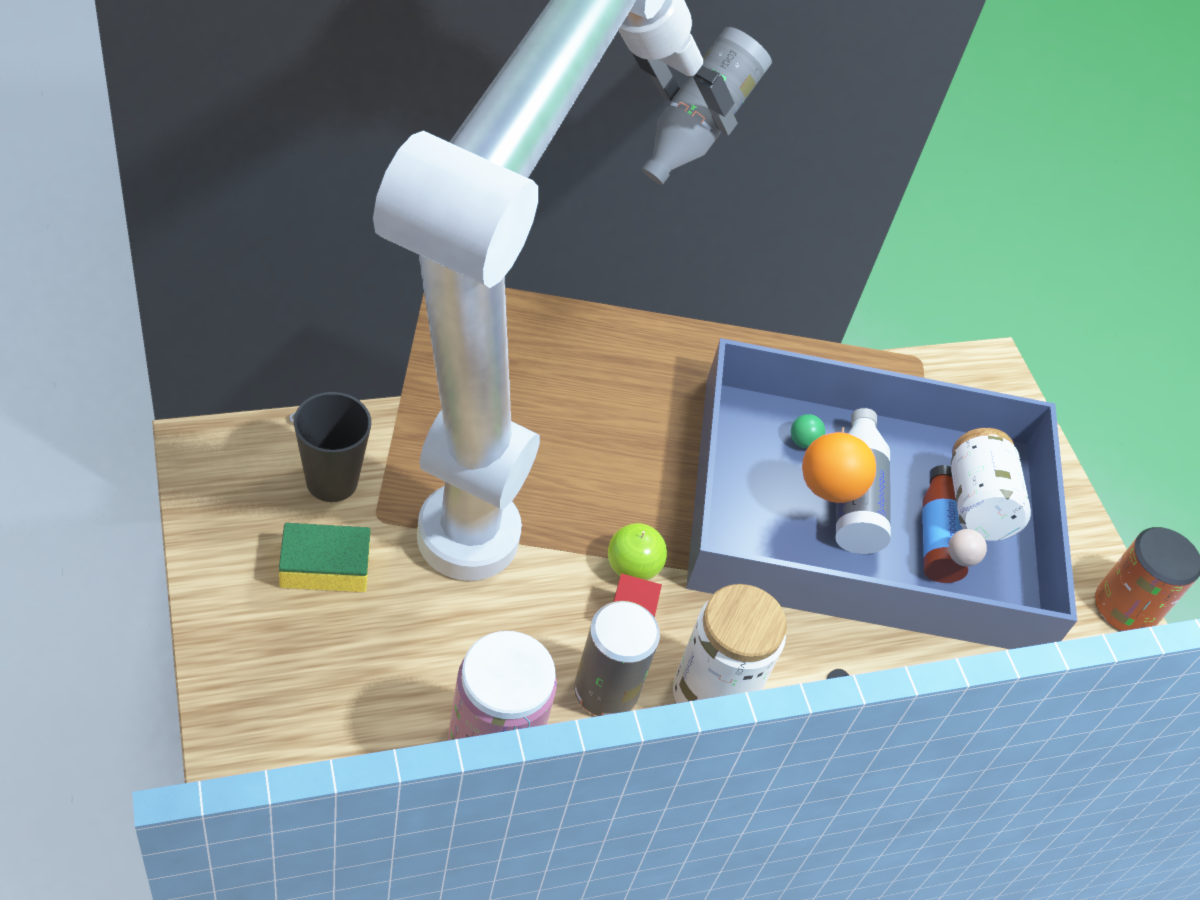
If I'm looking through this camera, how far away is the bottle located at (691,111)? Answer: Roughly 162 centimetres
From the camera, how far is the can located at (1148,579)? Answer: Roughly 152 centimetres
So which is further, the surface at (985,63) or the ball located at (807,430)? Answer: The surface at (985,63)
